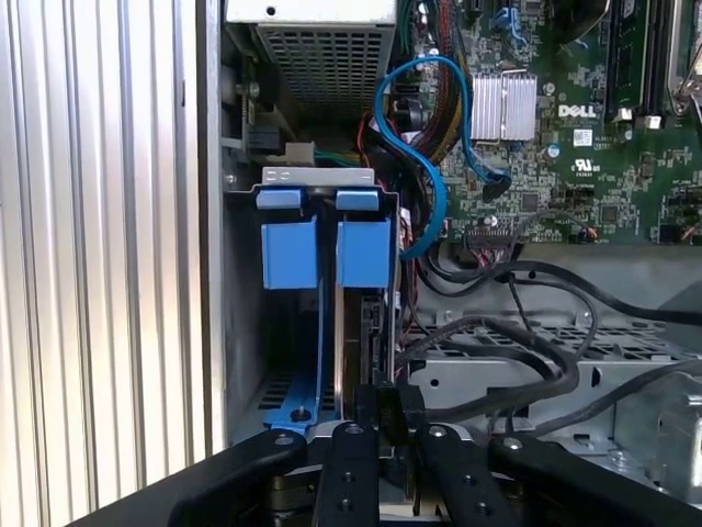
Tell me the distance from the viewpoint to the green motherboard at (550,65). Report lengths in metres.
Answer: 0.294 metres
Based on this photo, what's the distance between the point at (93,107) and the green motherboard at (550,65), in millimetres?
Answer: 328 millimetres
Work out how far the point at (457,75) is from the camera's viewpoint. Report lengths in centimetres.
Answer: 20.4 centimetres
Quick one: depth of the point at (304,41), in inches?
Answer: 6.7 inches
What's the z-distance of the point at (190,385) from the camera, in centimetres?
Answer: 34.0 centimetres
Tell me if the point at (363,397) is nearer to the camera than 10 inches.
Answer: Yes
